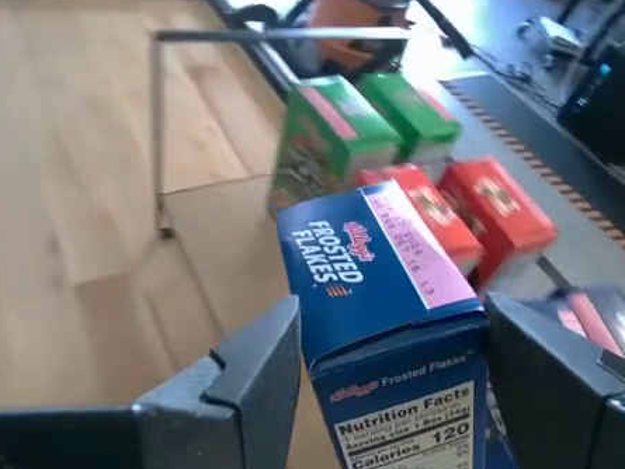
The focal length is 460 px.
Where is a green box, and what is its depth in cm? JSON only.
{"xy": [430, 129], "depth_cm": 31.4}
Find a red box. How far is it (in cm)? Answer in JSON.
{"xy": [510, 226], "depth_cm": 26.8}
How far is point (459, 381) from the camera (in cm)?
10.6
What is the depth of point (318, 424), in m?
0.29
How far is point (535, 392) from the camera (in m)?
0.08
